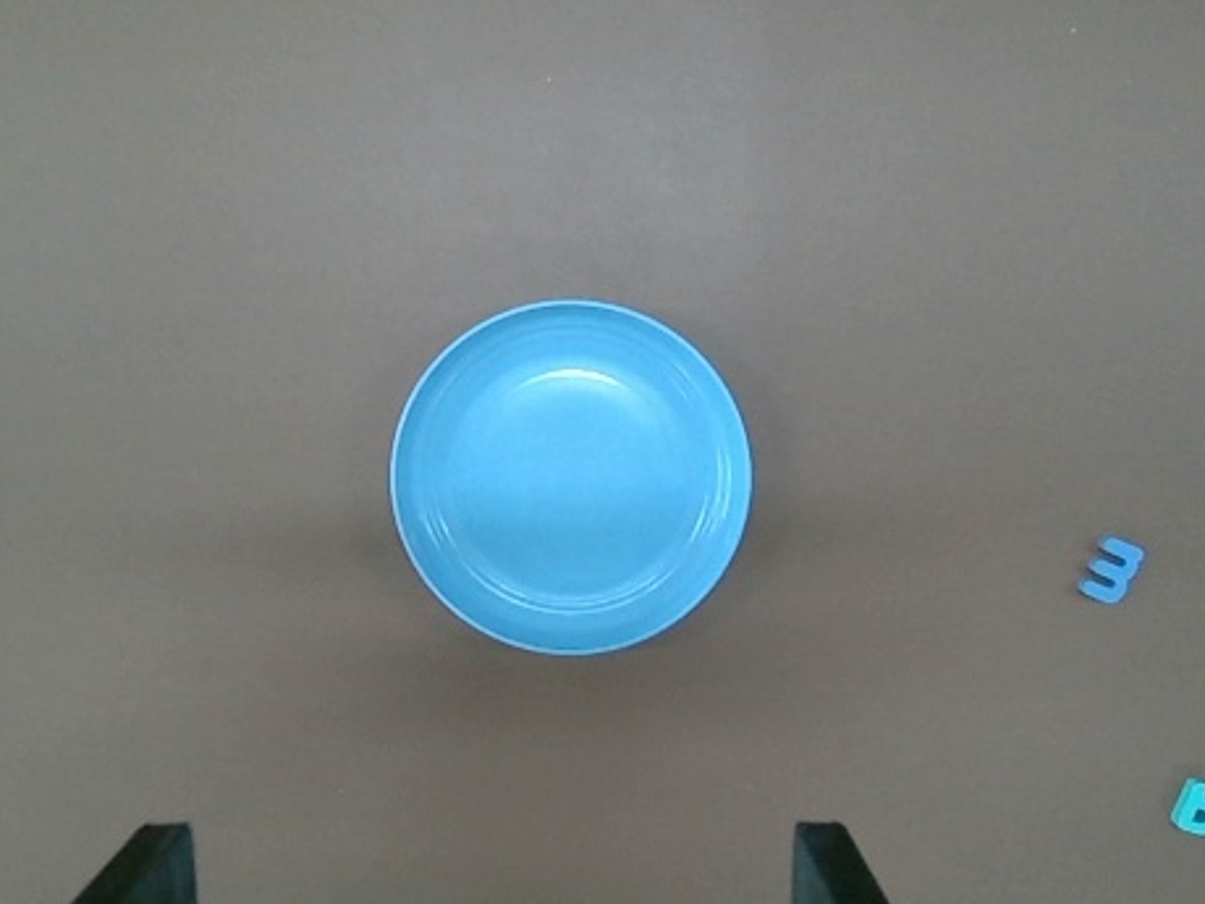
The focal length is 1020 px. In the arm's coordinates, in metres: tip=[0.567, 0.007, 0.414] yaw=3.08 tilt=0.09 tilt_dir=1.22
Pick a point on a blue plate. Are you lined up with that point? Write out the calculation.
Blue plate: pixel (572, 452)
Going straight down, the gripper lands at: (561, 445)
Offset right in the picture ≈ 0.006 m
Offset up in the picture ≈ -0.004 m
Picture right, in the arm's axes = (cos(yaw), sin(yaw)) = (cos(3.08), sin(3.08)) = (-0.998, 0.062)
Picture up, in the arm's axes = (-sin(yaw), cos(yaw)) = (-0.062, -0.998)
Move = offset right · picture right + offset up · picture up = 0.006 · (-0.998, 0.062) + (-0.004) · (-0.062, -0.998) = (-0.006, 0.004) m
Target = tip + move = (0.567, 0.007) + (-0.006, 0.004) = (0.561, 0.011) m
Distance to move = √((-0.006)² + 0.004²) = 0.007 m
Lined up (within 0.02 m)? 0.007 < 0.02, so yes
